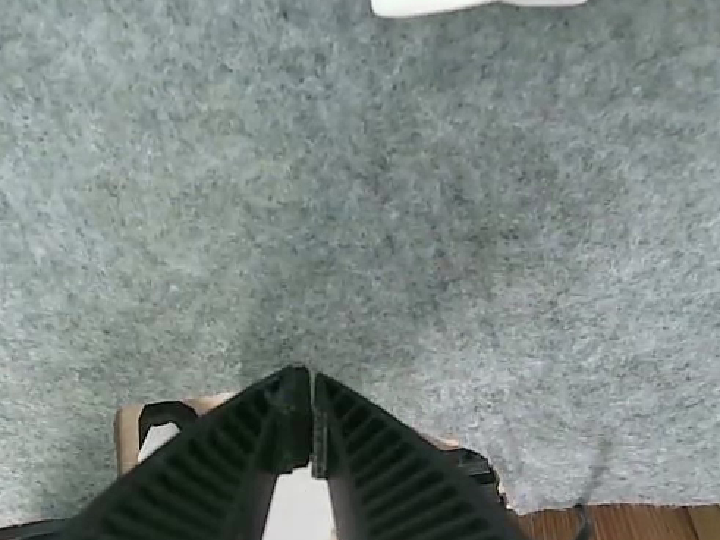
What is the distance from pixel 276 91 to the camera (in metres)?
0.16

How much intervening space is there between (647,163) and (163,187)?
12.6cm

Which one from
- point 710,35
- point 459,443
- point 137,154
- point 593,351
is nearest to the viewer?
point 710,35

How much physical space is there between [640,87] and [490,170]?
39 millimetres

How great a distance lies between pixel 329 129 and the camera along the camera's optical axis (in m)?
0.17

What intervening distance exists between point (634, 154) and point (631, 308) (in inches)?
1.91

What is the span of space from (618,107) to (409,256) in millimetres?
65

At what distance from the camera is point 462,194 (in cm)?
17.6

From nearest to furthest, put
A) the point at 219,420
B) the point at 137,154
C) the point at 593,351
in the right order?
the point at 219,420
the point at 137,154
the point at 593,351

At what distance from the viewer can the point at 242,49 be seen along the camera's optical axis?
15.9 cm

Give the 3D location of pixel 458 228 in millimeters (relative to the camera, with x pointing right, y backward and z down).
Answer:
(27, -182, -11)

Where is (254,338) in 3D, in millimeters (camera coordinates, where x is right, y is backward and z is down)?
(-33, -208, 22)

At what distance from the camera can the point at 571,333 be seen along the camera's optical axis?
198 mm

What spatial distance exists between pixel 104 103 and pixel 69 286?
65 mm

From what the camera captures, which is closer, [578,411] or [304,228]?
[304,228]

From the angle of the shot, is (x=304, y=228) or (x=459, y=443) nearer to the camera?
(x=304, y=228)

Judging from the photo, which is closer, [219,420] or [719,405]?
[219,420]

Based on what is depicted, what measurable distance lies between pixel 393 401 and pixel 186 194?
96mm

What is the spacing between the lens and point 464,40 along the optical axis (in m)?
0.15

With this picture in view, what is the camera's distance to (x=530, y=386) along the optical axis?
0.21 meters

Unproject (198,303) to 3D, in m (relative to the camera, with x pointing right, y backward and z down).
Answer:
(-0.049, -0.202, 0.010)

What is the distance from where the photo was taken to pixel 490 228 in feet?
0.59

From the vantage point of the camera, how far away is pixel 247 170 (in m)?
0.18
